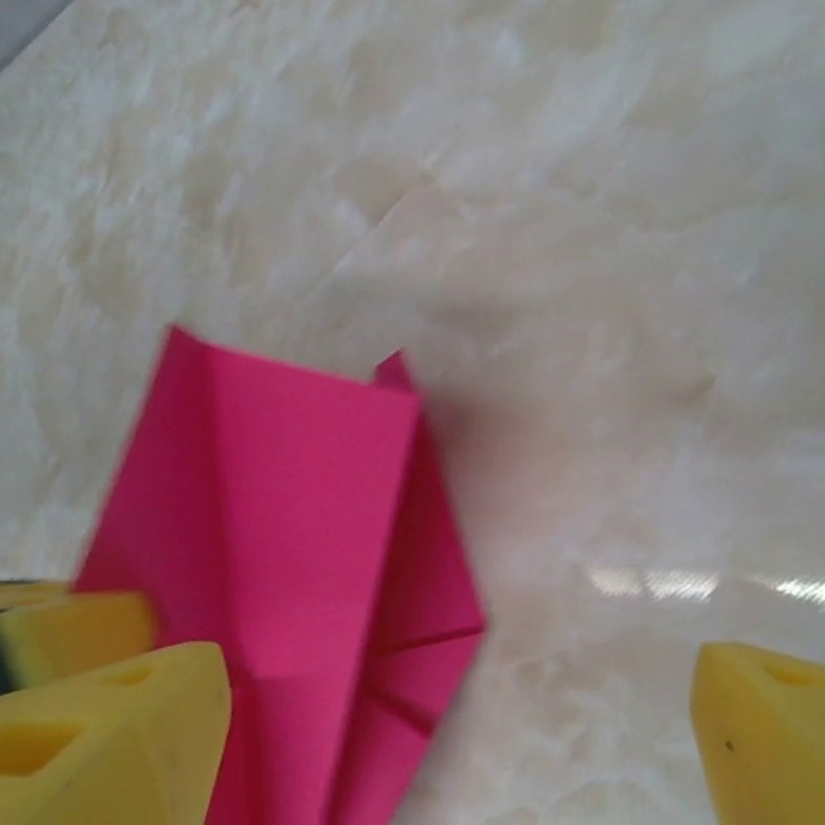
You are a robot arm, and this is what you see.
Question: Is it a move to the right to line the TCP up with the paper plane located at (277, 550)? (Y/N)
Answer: N.

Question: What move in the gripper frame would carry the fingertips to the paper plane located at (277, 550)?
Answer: 4.9 cm to the left, 3.8 cm down, 8.0 cm forward.

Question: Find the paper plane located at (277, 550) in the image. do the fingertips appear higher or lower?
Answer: Lower.

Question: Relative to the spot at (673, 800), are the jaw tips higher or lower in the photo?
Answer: Higher.

